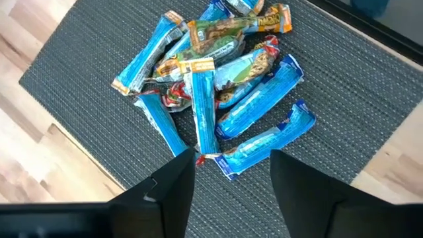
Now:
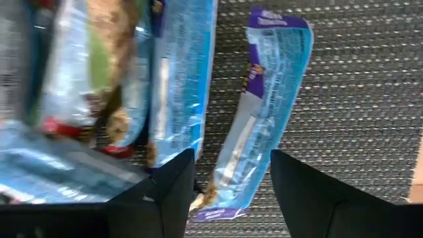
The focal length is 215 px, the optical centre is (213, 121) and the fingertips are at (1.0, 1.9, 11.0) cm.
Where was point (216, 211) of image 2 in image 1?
[225, 162]
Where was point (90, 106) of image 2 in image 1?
[225, 85]
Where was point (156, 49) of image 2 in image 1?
[258, 86]
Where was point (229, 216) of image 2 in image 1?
[227, 172]
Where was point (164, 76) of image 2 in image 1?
[254, 95]
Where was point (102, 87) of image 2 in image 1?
[235, 82]
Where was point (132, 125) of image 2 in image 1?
[229, 101]
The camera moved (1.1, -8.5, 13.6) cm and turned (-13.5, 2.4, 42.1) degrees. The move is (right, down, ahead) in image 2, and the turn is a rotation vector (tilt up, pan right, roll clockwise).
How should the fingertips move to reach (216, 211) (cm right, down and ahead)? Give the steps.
Match in image 1: (225, 162)
Lens distortion: small
Corrected for the turn = (225, 162) rotated by (13.5, -2.4, -42.1) degrees = (223, 100)
Shift in y = 100 - 211 = -111 px
Pixels from centre = 100 - 121 = -21 px
Depth = (focal length * move down - pixels from centre * move ahead) / shift = (215 * (-8.5) - (-21) * 13.6) / (-111) = (-1827.5 - (-285.6)) / (-111) = -1541.9 / (-111) = 13.9 cm
Right of the camera = (x - centre x) * depth / focal length = (216 - 213) * 13.9 / 215 = 0.2 cm
Down from the camera = (y - centre y) * depth / focal length = (211 - 121) * 13.9 / 215 = 5.8 cm
From the fingertips = (right, down, depth) - fingertips = (0.2, 5.8, 13.9) - (1.0, 1.9, 11.0) = (-0.8, 3.9, 2.9) cm
If I closed now, would that point be between the fingertips? no
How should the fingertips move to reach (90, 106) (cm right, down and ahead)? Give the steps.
Match in image 1: (225, 85)
Lens distortion: small
Corrected for the turn = (225, 85) rotated by (13.5, -2.4, -42.1) degrees = (169, 39)
Shift in x = 169 - 90 = 79 px
Pixels from centre = 169 - 213 = -44 px
Depth = (focal length * move right - pixels from centre * move ahead) / shift = (215 * 1.1 - (-44) * 13.6) / 79 = (236.5 - (-598.4)) / 79 = 834.9 / 79 = 10.6 cm
Right of the camera = (x - centre x) * depth / focal length = (90 - 213) * 10.6 / 215 = -6.1 cm
Down from the camera = (y - centre y) * depth / focal length = (106 - 121) * 10.6 / 215 = -0.7 cm
From the fingertips = (right, down, depth) - fingertips = (-6.1, -0.7, 10.6) - (1.0, 1.9, 11.0) = (-7.1, -2.6, -0.4) cm
If I closed now, would that point be between the fingertips? no
